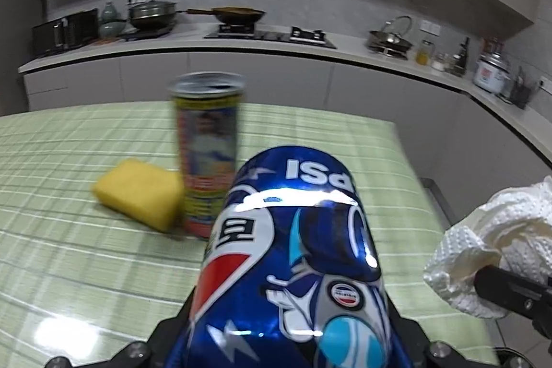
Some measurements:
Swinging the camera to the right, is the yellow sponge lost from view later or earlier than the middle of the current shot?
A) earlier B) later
A)
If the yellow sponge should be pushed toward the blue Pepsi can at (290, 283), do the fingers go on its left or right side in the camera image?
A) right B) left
B)
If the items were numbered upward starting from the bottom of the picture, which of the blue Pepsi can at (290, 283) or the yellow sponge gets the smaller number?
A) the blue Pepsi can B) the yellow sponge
A)
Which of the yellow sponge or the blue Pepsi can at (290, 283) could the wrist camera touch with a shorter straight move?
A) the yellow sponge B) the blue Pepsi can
B)
